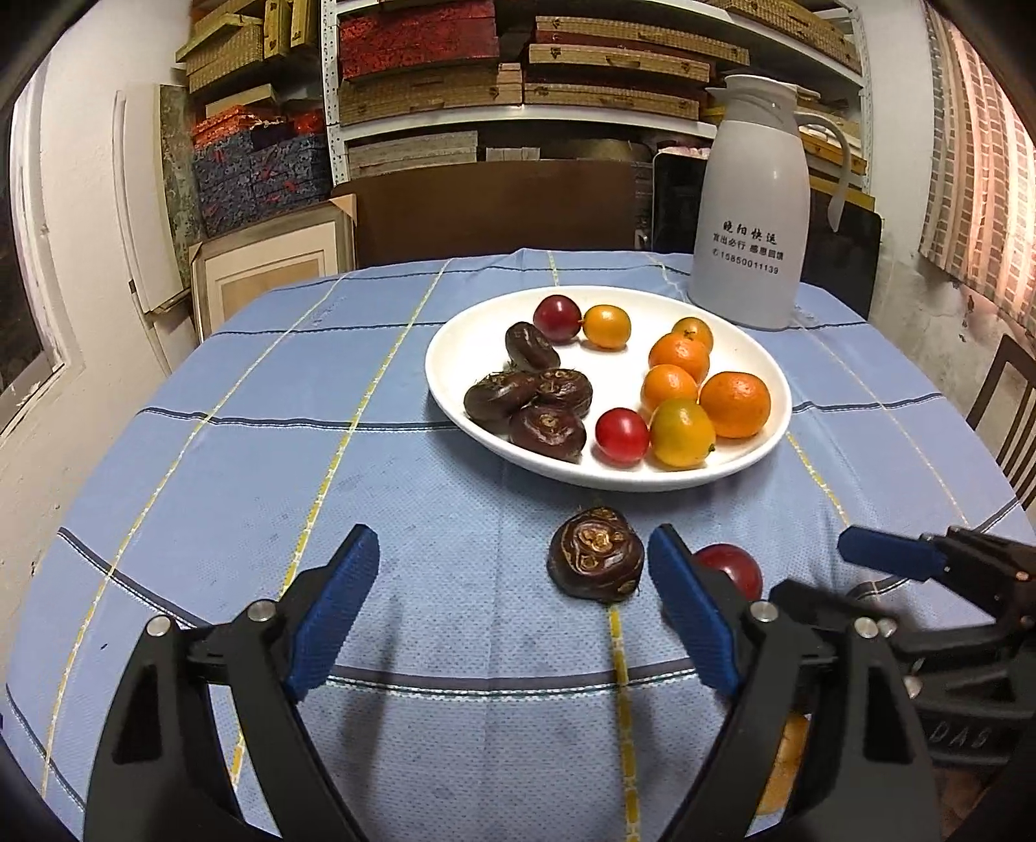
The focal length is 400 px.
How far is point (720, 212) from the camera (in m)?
0.34
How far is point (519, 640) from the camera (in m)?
0.15
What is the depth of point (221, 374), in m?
0.33
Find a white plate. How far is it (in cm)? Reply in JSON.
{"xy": [465, 349], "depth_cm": 29.8}
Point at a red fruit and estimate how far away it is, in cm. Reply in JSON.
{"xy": [559, 317], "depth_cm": 31.2}
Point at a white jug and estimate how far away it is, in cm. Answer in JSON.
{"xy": [753, 217], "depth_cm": 31.6}
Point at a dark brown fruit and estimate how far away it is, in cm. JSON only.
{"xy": [595, 559], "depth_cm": 15.6}
